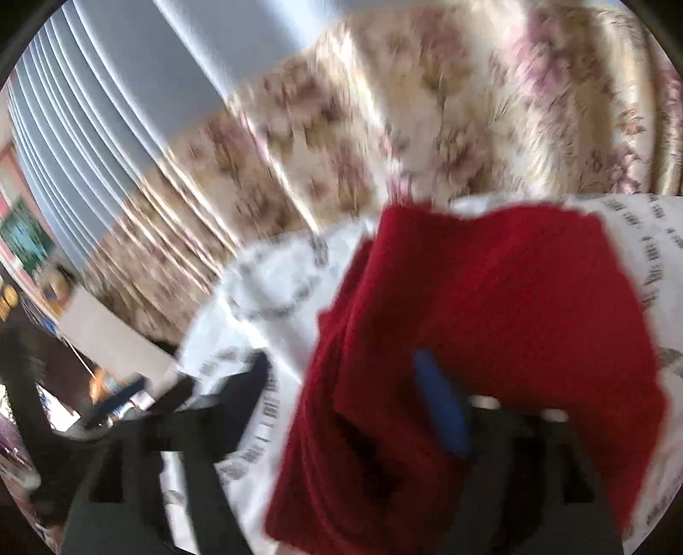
(1) Along the viewing direction, how far away is point <342, 158>? Tell me briefly.
Solution: The distance from the camera to point <342, 158> is 47.8 cm.
(2) point <321, 63> further than 20 cm from cam
Answer yes or no.
Solution: yes
(3) point <463, 190> further than 22 cm from cam
Answer yes or no.
Solution: yes
(4) the depth at point <239, 310>? Tell me briefly.
Solution: Point <239, 310> appears at a camera distance of 31.9 cm.
(5) Relative to the camera, is point <136, 168> farther off than point <299, 111>? Answer yes or no.
Solution: yes
(6) What is the distance between point <463, 190> and point <299, 111>, measured point to point? Tell me briefly.
Solution: The vector from point <463, 190> to point <299, 111> has a length of 32.0 cm.
